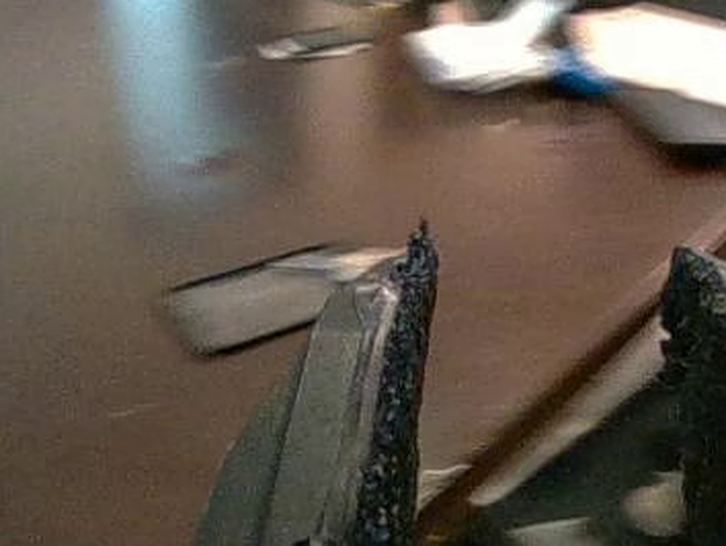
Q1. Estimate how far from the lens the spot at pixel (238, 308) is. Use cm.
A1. around 39.9 cm

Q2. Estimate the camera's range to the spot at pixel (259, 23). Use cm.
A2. around 93.2 cm

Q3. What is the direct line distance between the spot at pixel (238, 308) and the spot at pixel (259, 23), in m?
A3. around 0.613 m

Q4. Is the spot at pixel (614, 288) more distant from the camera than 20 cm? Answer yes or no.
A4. yes

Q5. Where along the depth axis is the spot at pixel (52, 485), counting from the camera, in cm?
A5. around 30.4 cm

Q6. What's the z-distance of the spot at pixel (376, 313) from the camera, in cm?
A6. around 9.1 cm

